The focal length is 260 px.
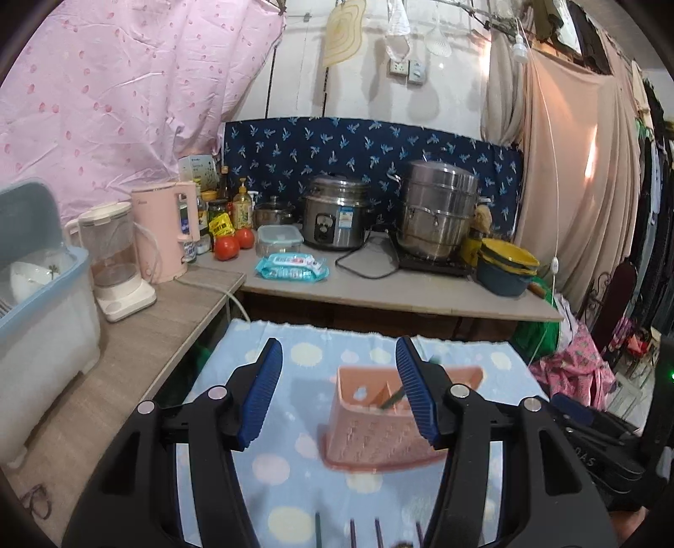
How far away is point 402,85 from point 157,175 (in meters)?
1.139

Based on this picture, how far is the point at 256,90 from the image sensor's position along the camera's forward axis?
3.372 ft

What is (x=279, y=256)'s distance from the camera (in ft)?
2.488

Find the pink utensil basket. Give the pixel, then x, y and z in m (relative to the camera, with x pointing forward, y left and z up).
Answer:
(379,429), at (0.231, -0.043, -0.162)

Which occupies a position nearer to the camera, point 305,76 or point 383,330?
point 383,330

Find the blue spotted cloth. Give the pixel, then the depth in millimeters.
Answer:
(295, 468), 264 millimeters

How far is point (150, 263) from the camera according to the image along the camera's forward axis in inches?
20.48

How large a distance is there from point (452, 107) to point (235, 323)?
1.328m

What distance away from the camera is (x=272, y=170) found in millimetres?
1124

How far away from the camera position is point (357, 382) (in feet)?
0.907

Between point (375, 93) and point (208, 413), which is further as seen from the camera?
point (375, 93)

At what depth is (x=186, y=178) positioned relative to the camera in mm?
885

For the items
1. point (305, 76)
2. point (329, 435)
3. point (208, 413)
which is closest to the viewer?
point (208, 413)

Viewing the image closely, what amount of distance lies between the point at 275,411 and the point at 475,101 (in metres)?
1.503

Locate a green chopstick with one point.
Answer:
(392, 399)

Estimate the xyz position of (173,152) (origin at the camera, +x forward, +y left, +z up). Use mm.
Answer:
(781, 639, 472)

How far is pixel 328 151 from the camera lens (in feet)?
3.460

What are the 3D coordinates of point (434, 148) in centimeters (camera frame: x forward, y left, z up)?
(100.5, -43.0, 55.7)

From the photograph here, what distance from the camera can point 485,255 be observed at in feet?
2.558

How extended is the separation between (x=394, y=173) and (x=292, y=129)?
1.636ft
